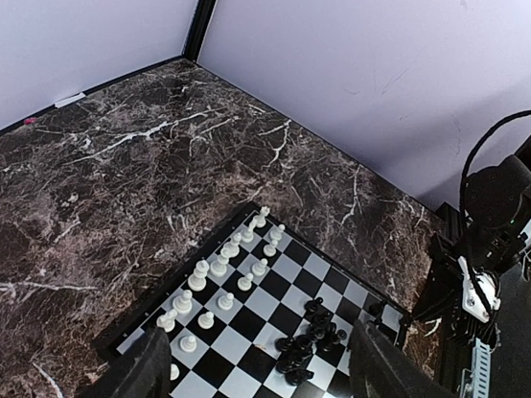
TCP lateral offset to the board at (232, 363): left: 23 millimeters
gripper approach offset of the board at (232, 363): 118 millimeters
